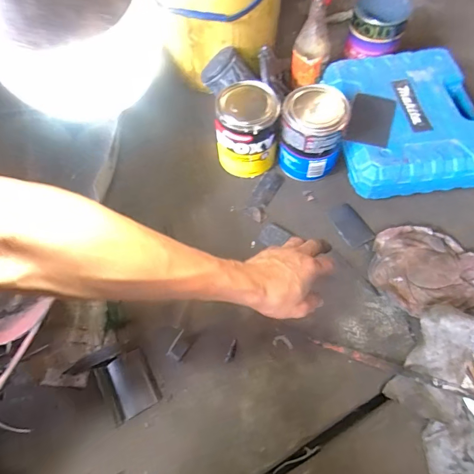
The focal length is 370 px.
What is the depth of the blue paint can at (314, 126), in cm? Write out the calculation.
Opposite edges: (314, 84), (314, 180)
Actual span ~ 16.3 cm
Span in the image = 180 - 84 = 96 px
Depth = focal length * actual span / span in the image = 370 * 16.3 / 96 = 62.8 cm
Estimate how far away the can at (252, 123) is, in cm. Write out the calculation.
Opposite edges: (247, 80), (247, 178)
Actual span ~ 16.8 cm
Span in the image = 178 - 80 = 98 px
Depth = focal length * actual span / span in the image = 370 * 16.8 / 98 = 63.4 cm
